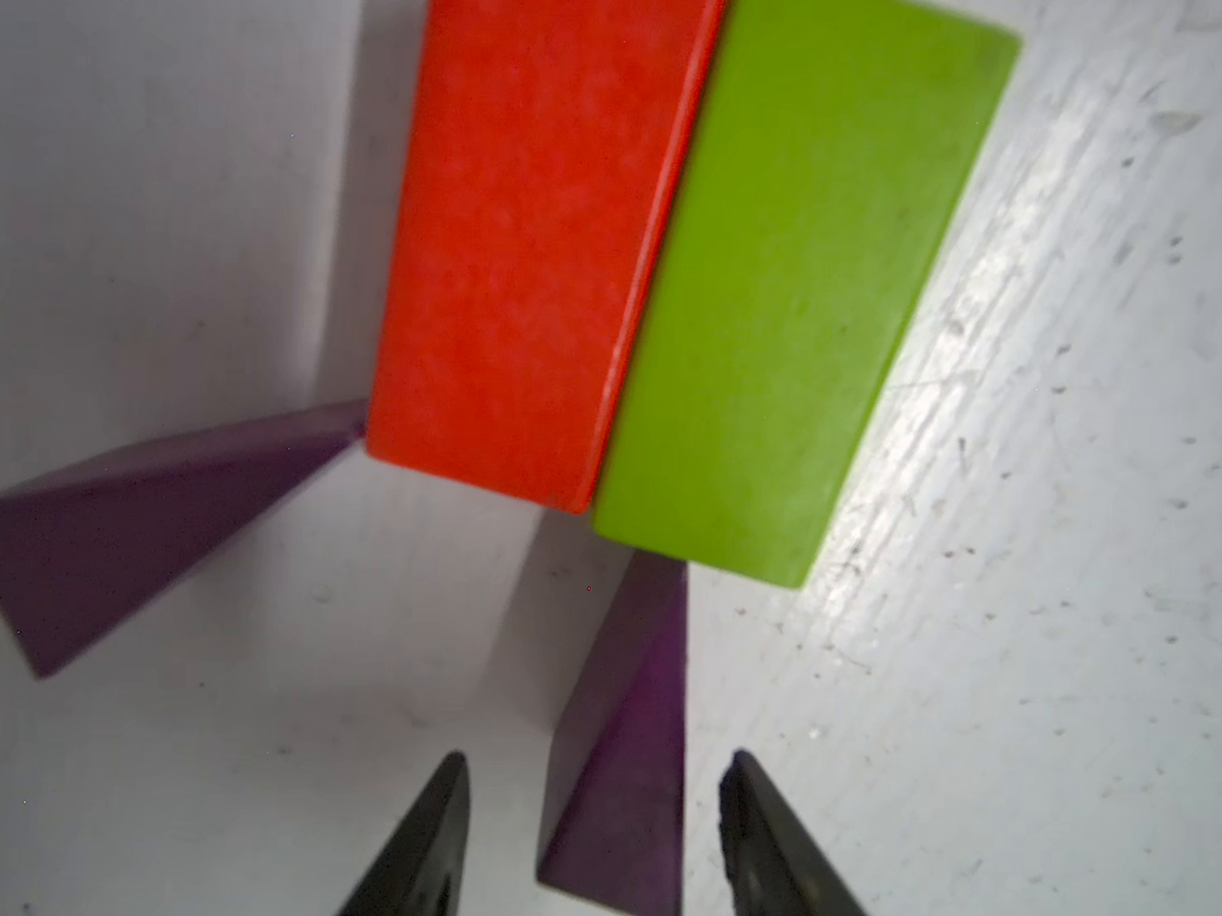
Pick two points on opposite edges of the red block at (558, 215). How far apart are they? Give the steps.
Actual size ≈ 2.8 cm
Edge pixels: (406, 175), (658, 242)
Apparent size = sqrt((658 - 406)^2 + (242 - 175)^2) = 261 px
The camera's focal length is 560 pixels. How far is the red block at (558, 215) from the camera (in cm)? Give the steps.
Distance from the camera = focal length * actual size / apparent size = 560 * 2.8 / 261 = 6.0 cm
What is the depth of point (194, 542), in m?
0.076
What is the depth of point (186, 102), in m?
0.087
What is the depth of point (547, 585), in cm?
10.8
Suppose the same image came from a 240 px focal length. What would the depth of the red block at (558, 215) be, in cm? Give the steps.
Distance from the camera = focal length * actual size / apparent size = 240 * 2.8 / 261 = 2.6 cm
